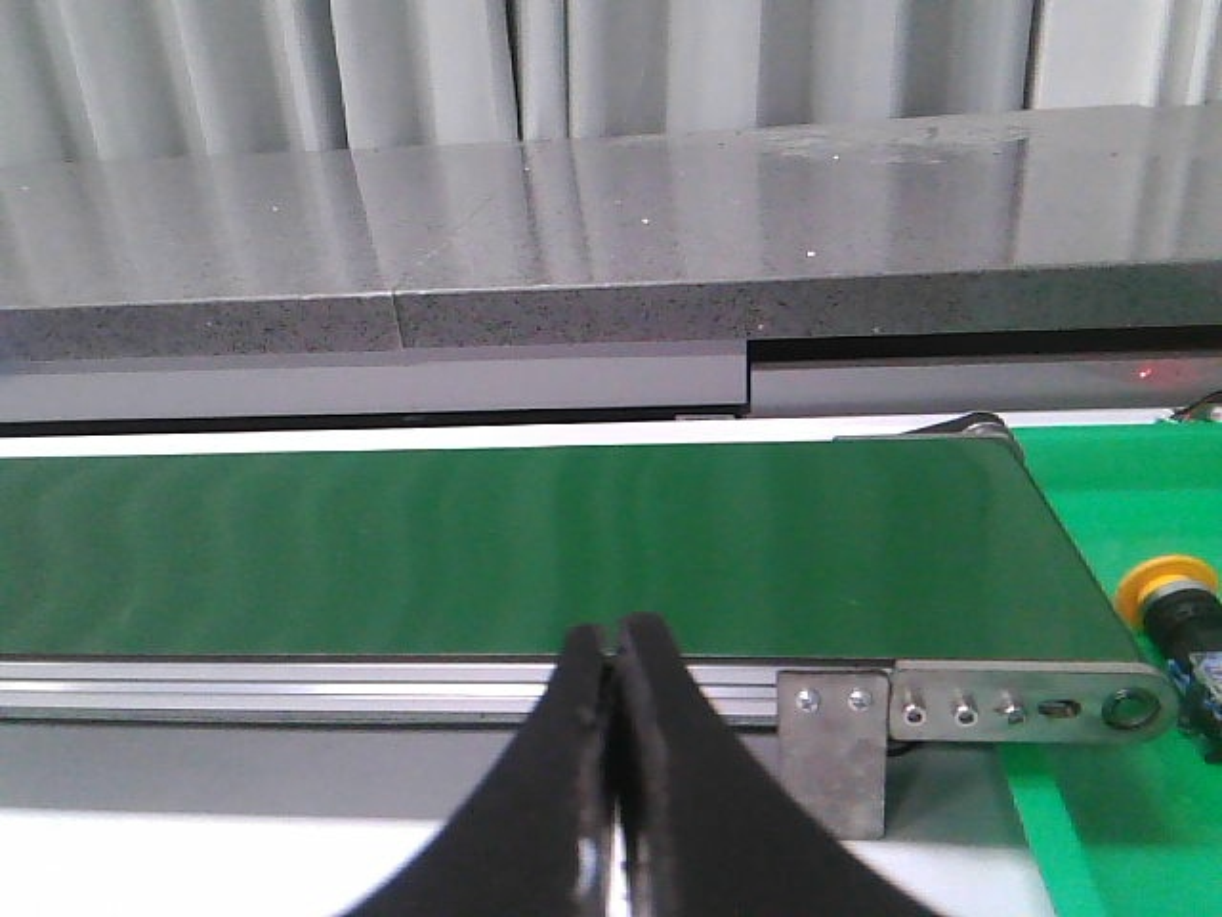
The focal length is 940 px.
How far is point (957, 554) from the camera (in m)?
0.341
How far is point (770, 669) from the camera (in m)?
0.297
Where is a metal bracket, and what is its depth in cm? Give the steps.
Location: (829, 711)
Endpoints: (781, 754), (884, 754)
Apparent span = 884 - 781 = 103 px
Real span ≈ 3.2 cm
Depth = focal length * real span / apparent span = 940 * 3.2 / 103 = 29.2 cm
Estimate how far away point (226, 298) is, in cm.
61.3
